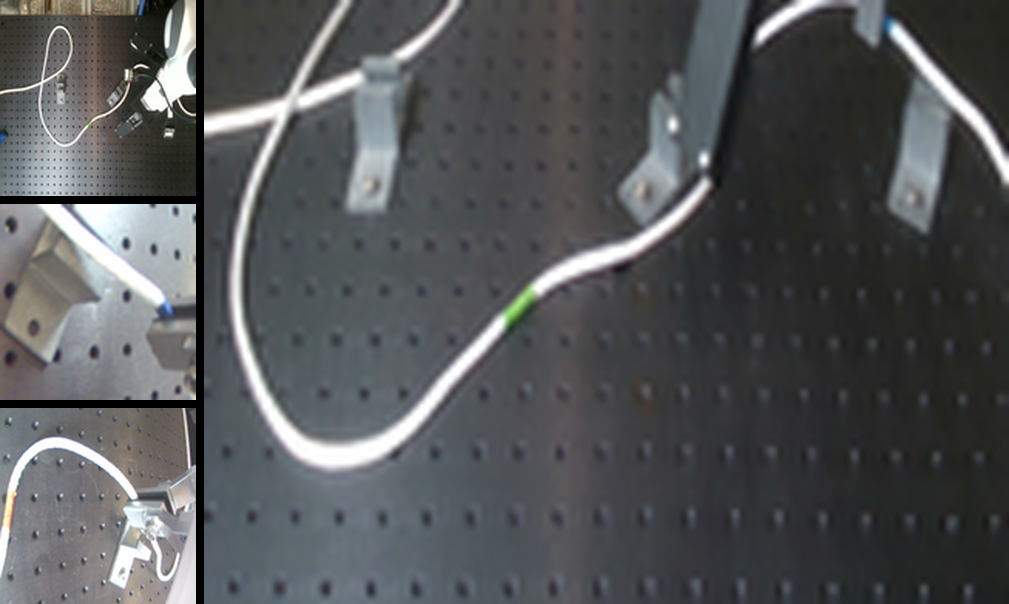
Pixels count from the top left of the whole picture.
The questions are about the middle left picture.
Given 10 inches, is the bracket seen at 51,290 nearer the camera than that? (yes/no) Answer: yes
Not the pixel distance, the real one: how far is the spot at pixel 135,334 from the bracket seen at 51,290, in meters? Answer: 0.066
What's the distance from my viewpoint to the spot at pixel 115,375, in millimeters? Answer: 189
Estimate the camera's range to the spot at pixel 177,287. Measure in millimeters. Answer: 226
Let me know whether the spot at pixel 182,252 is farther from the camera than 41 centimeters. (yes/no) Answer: no
